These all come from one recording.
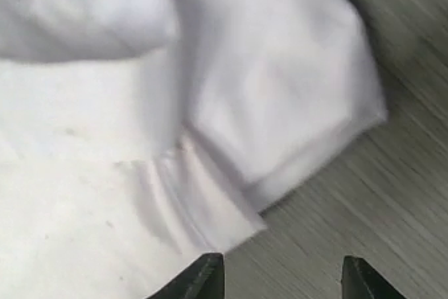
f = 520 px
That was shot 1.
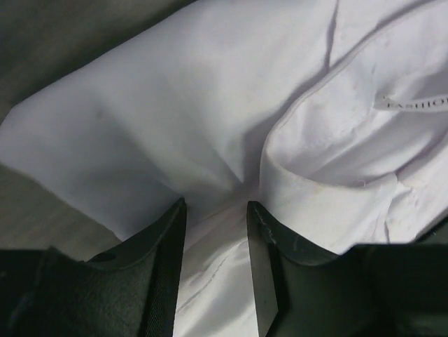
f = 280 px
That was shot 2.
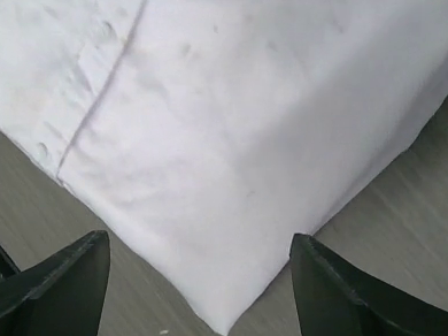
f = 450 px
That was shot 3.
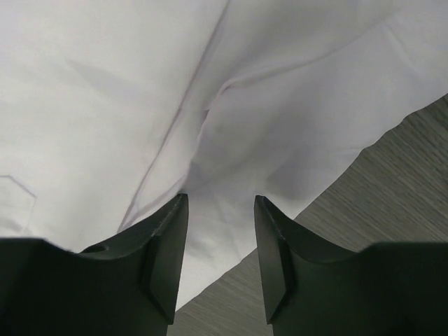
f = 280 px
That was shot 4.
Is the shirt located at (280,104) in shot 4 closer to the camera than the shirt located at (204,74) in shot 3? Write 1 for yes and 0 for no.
1
